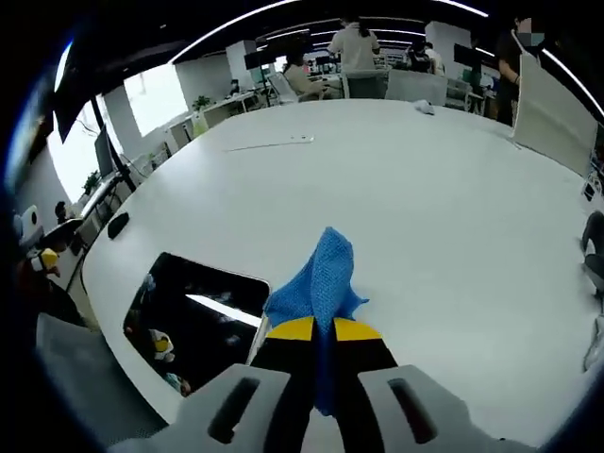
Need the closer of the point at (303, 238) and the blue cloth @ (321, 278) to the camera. blue cloth @ (321, 278)
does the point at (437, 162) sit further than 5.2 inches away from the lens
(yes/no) yes
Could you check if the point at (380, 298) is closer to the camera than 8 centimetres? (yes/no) no
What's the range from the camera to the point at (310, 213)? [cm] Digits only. 27.1
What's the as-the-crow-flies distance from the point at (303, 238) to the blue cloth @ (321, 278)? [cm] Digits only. 13.4
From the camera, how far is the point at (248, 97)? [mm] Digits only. 3440
